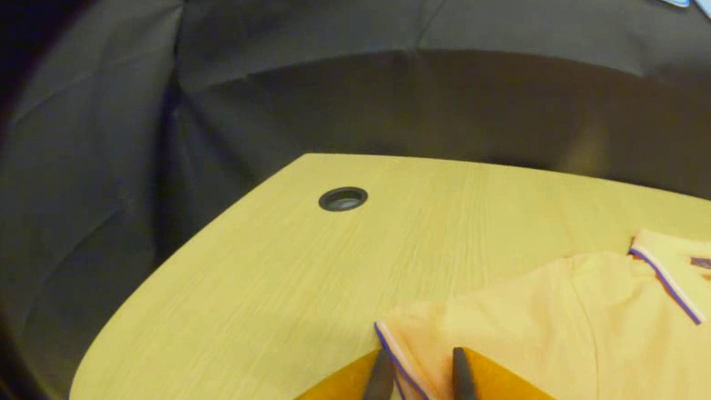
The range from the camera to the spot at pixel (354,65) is 40.7 centimeters.
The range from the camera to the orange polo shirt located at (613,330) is 10.9 centimeters.
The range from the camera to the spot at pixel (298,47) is 43.0 centimeters.
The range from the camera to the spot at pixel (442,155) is 41.8 centimeters.
